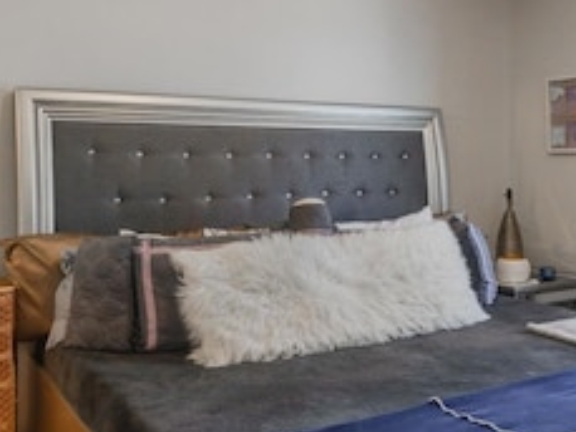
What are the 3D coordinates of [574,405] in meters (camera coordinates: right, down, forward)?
(0.74, 0.49, 1.87)

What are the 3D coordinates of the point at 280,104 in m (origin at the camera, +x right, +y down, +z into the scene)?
(-0.02, -0.54, 3.60)

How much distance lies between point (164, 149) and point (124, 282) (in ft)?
2.82

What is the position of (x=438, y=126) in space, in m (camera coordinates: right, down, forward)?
(0.84, -0.49, 4.03)

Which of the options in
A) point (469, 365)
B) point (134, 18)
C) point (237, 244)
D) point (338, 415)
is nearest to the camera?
point (338, 415)

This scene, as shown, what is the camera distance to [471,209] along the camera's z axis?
4276 mm

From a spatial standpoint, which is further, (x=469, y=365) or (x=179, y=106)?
(x=179, y=106)

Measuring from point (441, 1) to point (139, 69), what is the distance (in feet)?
5.74

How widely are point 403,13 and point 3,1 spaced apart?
6.38ft

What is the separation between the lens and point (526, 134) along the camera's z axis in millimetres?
4271

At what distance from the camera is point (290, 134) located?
11.9ft

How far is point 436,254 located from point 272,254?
673 mm

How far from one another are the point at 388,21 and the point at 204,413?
2592 mm

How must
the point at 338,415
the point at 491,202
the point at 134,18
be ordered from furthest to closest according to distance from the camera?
the point at 491,202, the point at 134,18, the point at 338,415

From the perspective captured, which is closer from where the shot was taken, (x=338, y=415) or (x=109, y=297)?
(x=338, y=415)

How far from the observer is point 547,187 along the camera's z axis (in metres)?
4.14

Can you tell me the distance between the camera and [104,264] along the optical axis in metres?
2.71

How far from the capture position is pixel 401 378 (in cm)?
225

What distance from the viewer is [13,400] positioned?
2940 millimetres

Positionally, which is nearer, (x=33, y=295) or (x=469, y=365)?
(x=469, y=365)

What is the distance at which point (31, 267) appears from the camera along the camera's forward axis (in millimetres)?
2922

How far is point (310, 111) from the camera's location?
3665 millimetres

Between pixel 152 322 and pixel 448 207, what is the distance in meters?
2.02
